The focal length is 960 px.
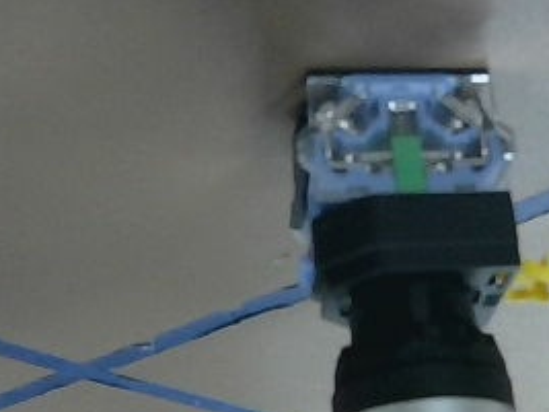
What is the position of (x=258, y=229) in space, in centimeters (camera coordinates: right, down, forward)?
(-0.4, 0.5, 21.6)

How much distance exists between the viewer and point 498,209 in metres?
0.156

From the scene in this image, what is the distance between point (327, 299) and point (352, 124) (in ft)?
0.097

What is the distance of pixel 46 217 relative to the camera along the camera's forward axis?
20.8cm

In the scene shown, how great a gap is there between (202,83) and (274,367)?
150 millimetres

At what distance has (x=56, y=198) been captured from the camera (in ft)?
0.658

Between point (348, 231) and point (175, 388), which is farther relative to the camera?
point (175, 388)

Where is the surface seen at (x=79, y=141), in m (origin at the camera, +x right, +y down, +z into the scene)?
(-0.036, -0.012, 0.182)

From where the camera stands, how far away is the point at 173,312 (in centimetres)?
25.6

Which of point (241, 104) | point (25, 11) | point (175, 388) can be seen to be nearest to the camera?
point (25, 11)

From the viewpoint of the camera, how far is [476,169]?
0.527 ft

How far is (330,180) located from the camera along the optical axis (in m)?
0.158

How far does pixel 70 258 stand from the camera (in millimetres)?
225

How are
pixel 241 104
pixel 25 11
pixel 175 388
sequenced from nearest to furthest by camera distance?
1. pixel 25 11
2. pixel 241 104
3. pixel 175 388

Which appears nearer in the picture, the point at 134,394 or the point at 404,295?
the point at 404,295

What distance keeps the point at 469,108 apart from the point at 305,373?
0.159m

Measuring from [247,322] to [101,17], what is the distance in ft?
0.420

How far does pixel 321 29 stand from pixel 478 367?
5.9cm

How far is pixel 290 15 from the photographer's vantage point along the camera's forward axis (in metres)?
0.153

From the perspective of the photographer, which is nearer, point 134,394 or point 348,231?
point 348,231

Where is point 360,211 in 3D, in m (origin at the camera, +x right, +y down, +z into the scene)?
(0.014, 0.001, 0.156)

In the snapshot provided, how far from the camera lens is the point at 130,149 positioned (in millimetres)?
185

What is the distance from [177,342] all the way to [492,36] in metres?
0.148
